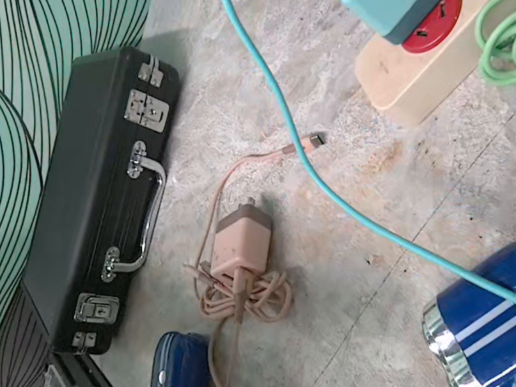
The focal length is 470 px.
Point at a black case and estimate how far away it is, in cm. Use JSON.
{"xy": [105, 175], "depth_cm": 46.5}
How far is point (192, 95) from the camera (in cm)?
48.3
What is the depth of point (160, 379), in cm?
38.0
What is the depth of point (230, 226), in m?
0.347
